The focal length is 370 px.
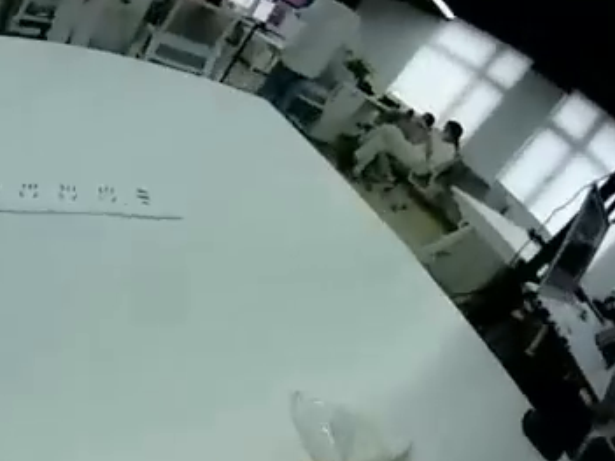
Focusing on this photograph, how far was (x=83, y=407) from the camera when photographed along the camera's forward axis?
17.5cm

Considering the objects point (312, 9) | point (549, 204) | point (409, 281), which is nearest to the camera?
point (409, 281)

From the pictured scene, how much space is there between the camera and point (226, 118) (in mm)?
719

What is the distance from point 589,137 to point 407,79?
2.695 m

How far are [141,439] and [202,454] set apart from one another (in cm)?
4.1

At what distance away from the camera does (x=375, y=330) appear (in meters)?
0.410

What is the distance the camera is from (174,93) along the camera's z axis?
68.8 centimetres

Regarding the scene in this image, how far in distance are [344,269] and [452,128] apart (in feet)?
11.779

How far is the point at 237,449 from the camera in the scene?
0.209m

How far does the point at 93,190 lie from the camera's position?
0.335 metres

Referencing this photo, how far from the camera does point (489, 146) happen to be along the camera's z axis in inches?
170.35

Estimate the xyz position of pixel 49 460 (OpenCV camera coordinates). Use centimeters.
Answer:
(-14.6, 11.4, 13.7)

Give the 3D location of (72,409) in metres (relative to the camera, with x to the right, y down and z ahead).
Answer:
(-0.143, 0.097, 0.169)

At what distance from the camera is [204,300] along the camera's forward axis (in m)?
0.306

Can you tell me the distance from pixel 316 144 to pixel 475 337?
147.05 inches

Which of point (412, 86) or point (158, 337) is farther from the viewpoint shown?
point (412, 86)

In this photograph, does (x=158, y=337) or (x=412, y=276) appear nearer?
(x=158, y=337)

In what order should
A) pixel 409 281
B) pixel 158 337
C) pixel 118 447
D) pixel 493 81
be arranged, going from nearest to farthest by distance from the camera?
pixel 118 447
pixel 158 337
pixel 409 281
pixel 493 81

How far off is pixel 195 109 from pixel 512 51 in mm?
5121

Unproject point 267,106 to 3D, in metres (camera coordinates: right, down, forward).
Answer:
(-0.114, -0.349, 0.991)

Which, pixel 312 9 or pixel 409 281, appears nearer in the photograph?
pixel 409 281

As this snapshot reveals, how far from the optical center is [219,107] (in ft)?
2.487

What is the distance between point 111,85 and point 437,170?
3586 millimetres
